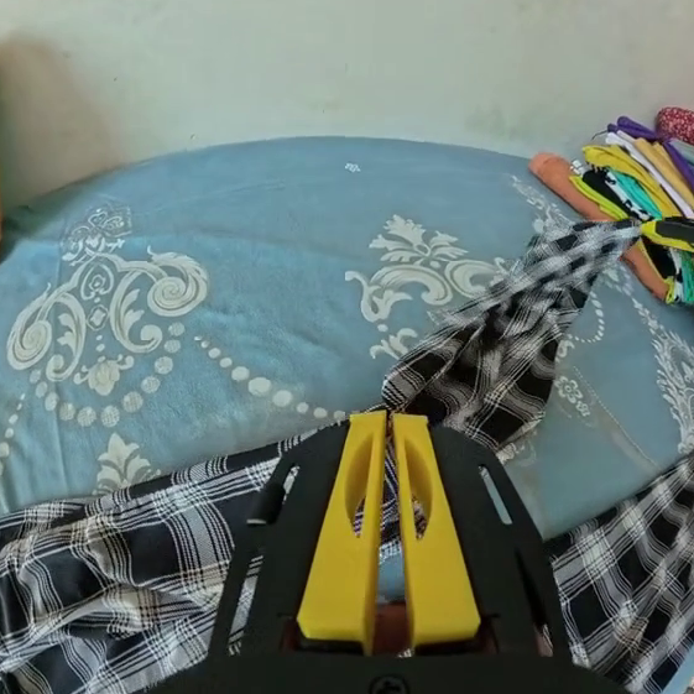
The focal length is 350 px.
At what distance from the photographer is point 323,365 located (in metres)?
0.353

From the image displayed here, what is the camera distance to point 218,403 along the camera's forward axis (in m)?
0.313

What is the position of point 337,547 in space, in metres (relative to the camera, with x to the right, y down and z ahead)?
(-0.003, 0.044, 0.069)

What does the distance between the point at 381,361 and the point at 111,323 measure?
0.306 metres

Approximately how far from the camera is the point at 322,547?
2.72 inches

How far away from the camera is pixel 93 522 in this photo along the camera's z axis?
22.6cm

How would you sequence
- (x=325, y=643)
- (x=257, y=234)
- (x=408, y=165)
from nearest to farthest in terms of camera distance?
(x=325, y=643) < (x=257, y=234) < (x=408, y=165)

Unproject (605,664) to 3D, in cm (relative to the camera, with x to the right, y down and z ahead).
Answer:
(25.1, 29.6, 17.6)

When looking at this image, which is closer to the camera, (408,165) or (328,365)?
(328,365)

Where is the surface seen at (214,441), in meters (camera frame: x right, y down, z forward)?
(-0.119, 0.078, 0.291)

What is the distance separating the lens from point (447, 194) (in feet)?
1.984

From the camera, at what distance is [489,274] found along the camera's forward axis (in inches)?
19.23

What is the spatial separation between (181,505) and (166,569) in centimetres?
5.5

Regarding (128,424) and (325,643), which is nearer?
(325,643)

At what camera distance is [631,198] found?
23.27 inches

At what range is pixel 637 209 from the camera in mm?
585

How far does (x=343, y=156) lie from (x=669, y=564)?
2.670 ft

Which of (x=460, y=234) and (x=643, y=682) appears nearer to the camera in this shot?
(x=643, y=682)

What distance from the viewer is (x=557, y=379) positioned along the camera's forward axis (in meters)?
0.392

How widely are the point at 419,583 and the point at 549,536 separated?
31.1 cm

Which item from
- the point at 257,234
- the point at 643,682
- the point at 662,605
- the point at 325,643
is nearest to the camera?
the point at 325,643

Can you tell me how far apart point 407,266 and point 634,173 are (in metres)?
0.613

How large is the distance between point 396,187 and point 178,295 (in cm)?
39.9
